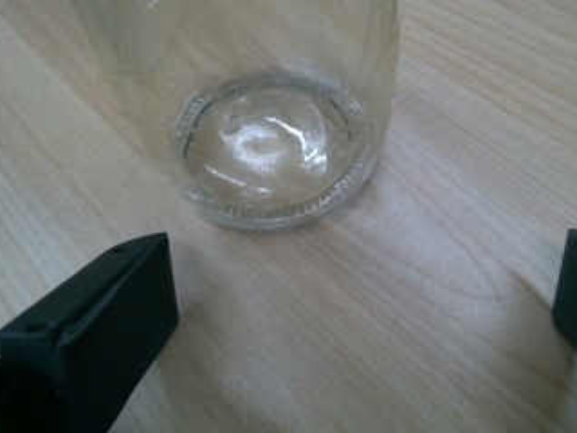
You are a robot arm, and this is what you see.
**Could you estimate how far the surface at (311,175) is from the camera?**
11.3 cm.

**Could you estimate how far the surface at (285,107) is from the camera?**
12.6 cm.

**Could you estimate how far the surface at (505,38) is from the camera?**
13.3 cm.

**Could you estimate how far the surface at (24,125) is from the camera?**
13.1 cm.

**Could you estimate how far the surface at (29,51) is from the camera?**
14.8 cm.

**Could you estimate how far the surface at (282,264) is from the camera?**
10.2 cm.

